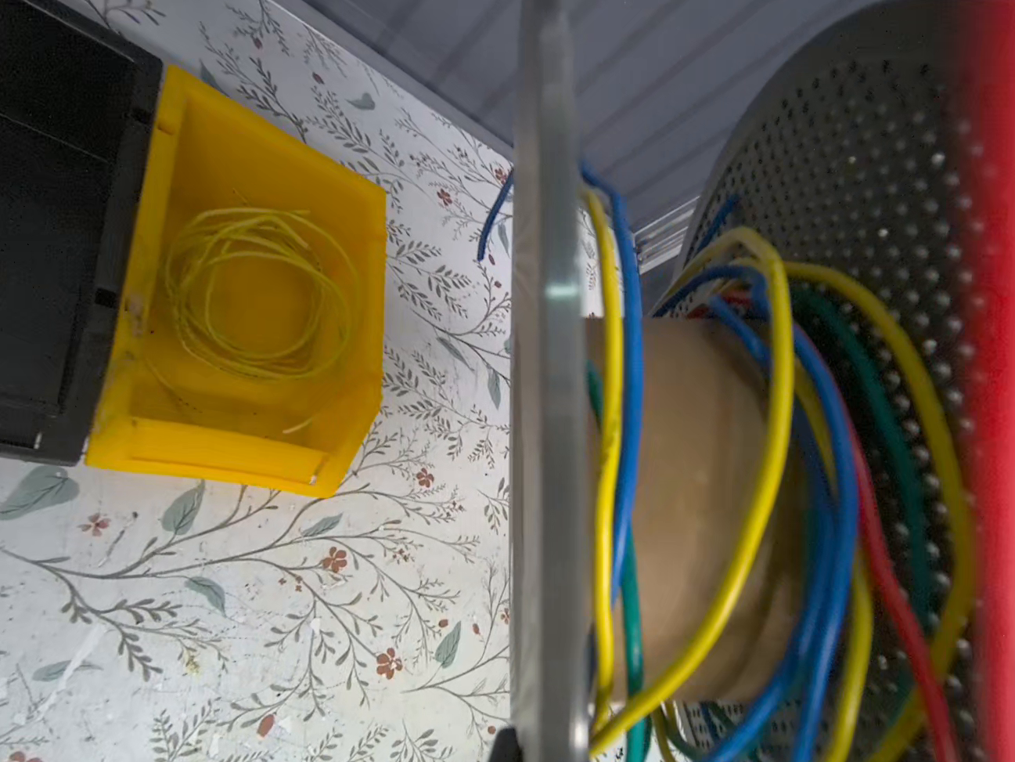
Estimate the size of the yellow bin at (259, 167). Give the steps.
Actual size ≈ 18.2 cm
Edge pixels: (222, 481), (292, 138)
Size in the image = sqrt((292 - 222)^2 + (481 - 138)^2) = 350 px
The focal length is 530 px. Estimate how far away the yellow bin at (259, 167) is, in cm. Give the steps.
Depth = focal length * actual size / size in the image = 530 * 18.2 / 350 = 27.6 cm
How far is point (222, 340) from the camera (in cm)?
31.2
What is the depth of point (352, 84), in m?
0.433
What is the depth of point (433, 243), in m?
0.461
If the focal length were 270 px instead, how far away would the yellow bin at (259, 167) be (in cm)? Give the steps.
Depth = focal length * actual size / size in the image = 270 * 18.2 / 350 = 14.0 cm
